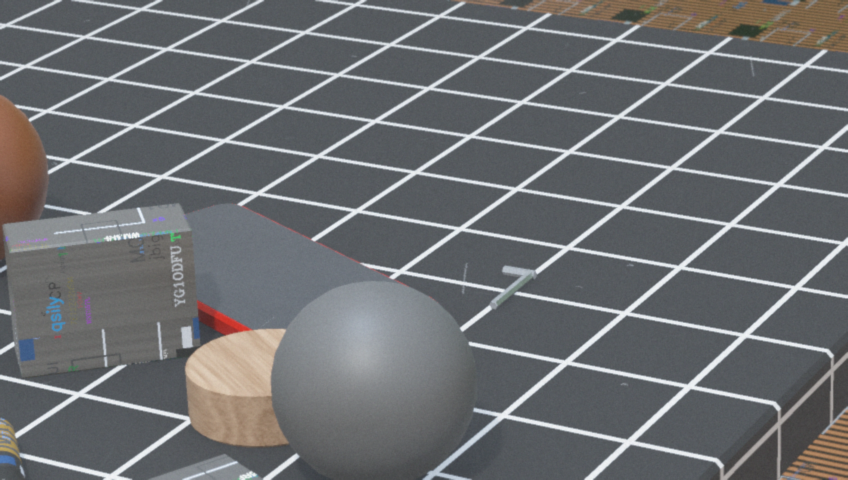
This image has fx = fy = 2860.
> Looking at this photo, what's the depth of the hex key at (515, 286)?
About 107.1 cm.
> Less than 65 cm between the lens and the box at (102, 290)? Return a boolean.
False
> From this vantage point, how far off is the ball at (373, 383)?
About 88.9 cm.
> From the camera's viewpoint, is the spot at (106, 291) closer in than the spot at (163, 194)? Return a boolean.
True
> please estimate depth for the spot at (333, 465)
About 90.4 cm.
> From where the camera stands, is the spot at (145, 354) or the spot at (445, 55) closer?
The spot at (145, 354).
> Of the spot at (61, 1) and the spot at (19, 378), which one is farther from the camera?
The spot at (61, 1).
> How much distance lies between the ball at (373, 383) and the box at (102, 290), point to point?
About 15.9 cm.
